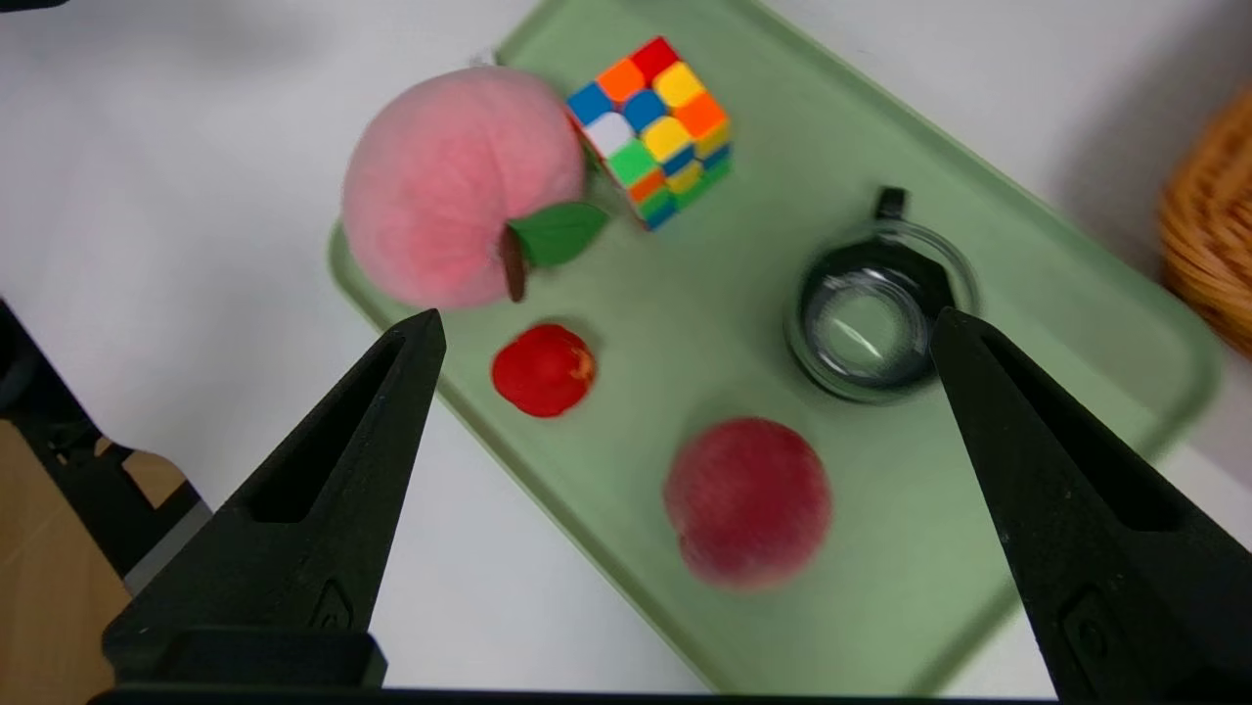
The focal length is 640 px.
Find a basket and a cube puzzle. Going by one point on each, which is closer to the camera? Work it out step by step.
Basket: at (1206, 204), depth ≈ 21.4 cm
Cube puzzle: at (649, 118), depth ≈ 28.7 cm
Comparison: 21.4 < 28.7
Closer to the camera: basket
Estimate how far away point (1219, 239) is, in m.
0.210
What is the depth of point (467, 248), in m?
0.281
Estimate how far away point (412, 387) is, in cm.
10.2
